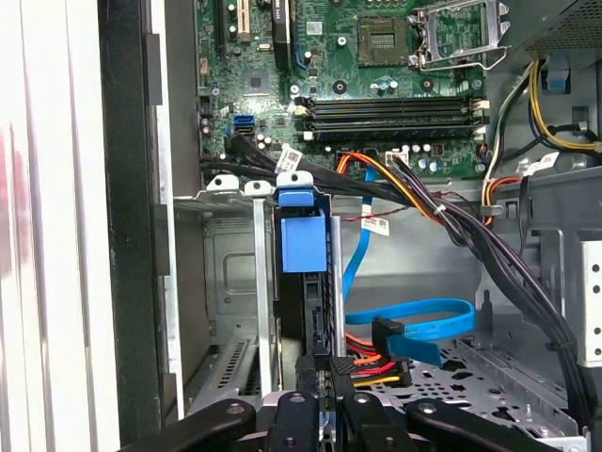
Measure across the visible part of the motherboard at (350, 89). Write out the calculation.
Physical size: about 24.6 cm
Edge pixels: (198, 89), (484, 89)
Apparent size = 484 - 198 = 286 px
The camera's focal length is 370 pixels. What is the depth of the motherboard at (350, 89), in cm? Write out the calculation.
Distance from the camera = focal length * physical size / apparent size = 370 * 24.6 / 286 = 31.8 cm
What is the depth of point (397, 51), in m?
0.32
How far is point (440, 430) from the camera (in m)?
0.10
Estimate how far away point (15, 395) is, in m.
0.34
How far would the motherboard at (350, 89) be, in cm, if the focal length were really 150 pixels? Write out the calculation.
Distance from the camera = focal length * physical size / apparent size = 150 * 24.6 / 286 = 12.9 cm
